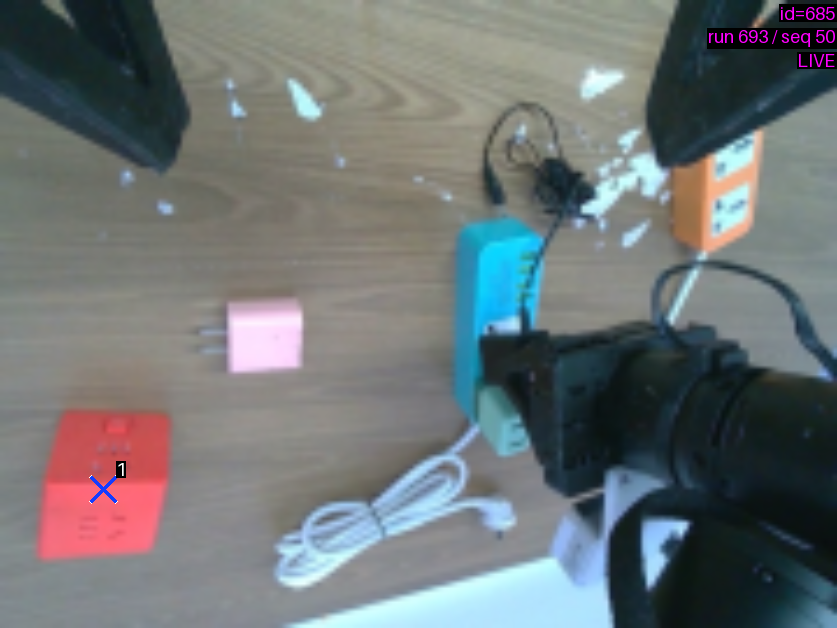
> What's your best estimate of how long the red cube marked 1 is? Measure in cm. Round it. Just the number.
8
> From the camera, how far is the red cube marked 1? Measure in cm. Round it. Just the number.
27
